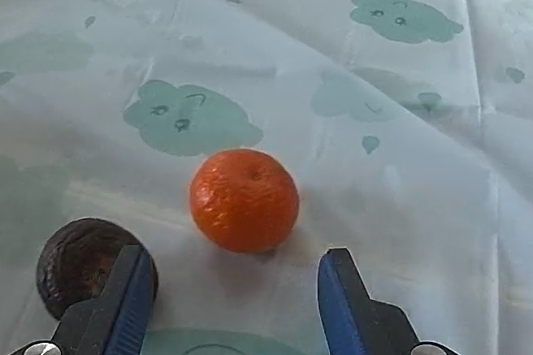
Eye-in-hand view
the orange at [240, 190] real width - 3.7 cm
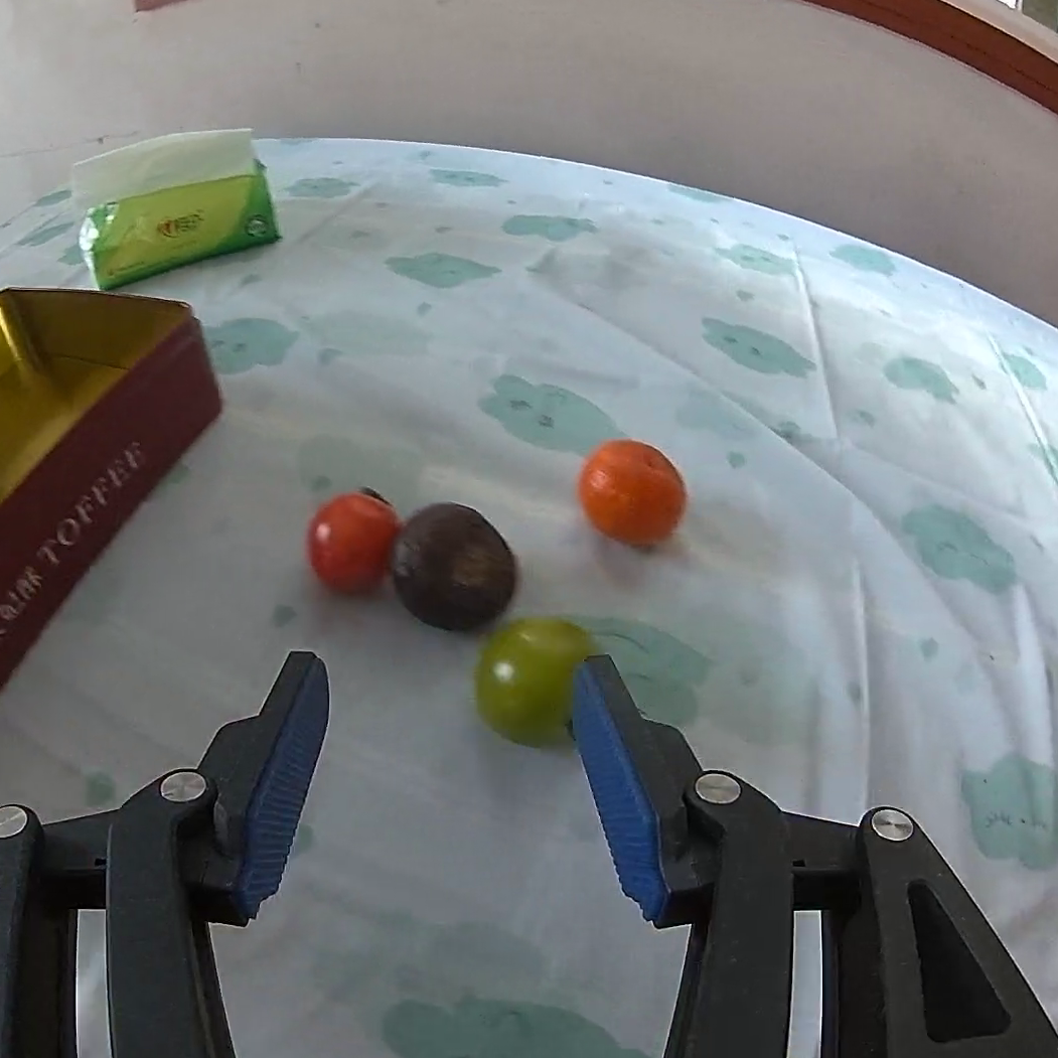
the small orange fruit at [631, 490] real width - 3.8 cm
